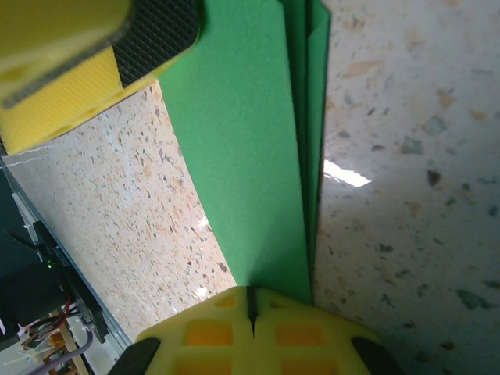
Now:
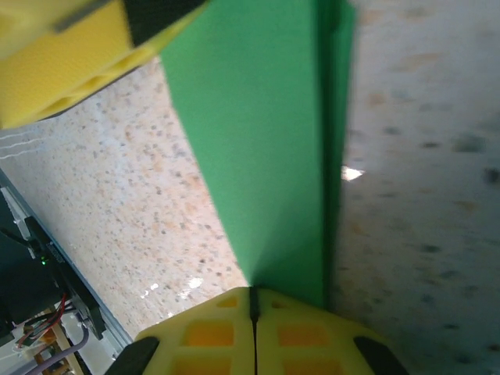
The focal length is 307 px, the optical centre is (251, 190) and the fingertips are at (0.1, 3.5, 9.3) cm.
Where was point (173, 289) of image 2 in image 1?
[166, 291]
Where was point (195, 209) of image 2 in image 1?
[181, 212]
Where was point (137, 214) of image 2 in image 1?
[132, 217]
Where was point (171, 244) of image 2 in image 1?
[162, 246]
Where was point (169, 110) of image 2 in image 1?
[154, 116]
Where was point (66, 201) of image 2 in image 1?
[69, 205]
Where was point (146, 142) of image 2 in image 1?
[136, 147]
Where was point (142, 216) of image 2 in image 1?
[136, 219]
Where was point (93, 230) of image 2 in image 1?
[94, 234]
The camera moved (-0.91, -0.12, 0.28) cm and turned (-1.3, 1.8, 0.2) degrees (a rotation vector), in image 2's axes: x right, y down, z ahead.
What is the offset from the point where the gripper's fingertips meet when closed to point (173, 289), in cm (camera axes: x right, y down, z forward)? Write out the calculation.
Same point in image 1: (166, 291)
Lens distortion: small
With the camera's turn undone = (166, 291) rotated by (1.3, -1.8, -0.2) degrees = (157, 285)
Parallax in x = 157 - 173 = -16 px
Pixels from centre = 157 - 251 = -94 px
Depth = (focal length * move right - pixels from centre * move ahead) / parallax = (307 * (-0.91) - (-94) * 0.28) / (-16) = (-279.37 - (-26.32)) / (-16) = -253.05 / (-16) = 15.8 cm
Right of the camera = (x - centre x) * depth / focal length = (173 - 251) * 15.8 / 307 = -4.0 cm
Down from the camera = (y - centre y) * depth / focal length = (289 - 190) * 15.8 / 307 = 5.1 cm
From the fingertips = (right, down, depth) - fingertips = (-4.0, 5.1, 15.8) - (0.1, 3.5, 9.3) = (-4.1, 1.6, 6.5) cm
Between the fingers? no
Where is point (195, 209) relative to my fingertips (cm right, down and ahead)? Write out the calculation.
Same point in image 1: (181, 212)
Lens distortion: small
With the camera's turn undone = (181, 212) rotated by (1.3, -1.8, -0.2) degrees = (171, 205)
Parallax in x = 171 - 195 = -24 px
Pixels from centre = 171 - 251 = -80 px
Depth = (focal length * move right - pixels from centre * move ahead) / parallax = (307 * (-0.91) - (-80) * 0.28) / (-24) = (-279.37 - (-22.4)) / (-24) = -256.97 / (-24) = 10.7 cm
Right of the camera = (x - centre x) * depth / focal length = (195 - 251) * 10.7 / 307 = -2.0 cm
Down from the camera = (y - centre y) * depth / focal length = (209 - 190) * 10.7 / 307 = 0.7 cm
From the fingertips = (right, down, depth) - fingertips = (-2.0, 0.7, 10.7) - (0.1, 3.5, 9.3) = (-2.1, -2.8, 1.4) cm
Between the fingers? no
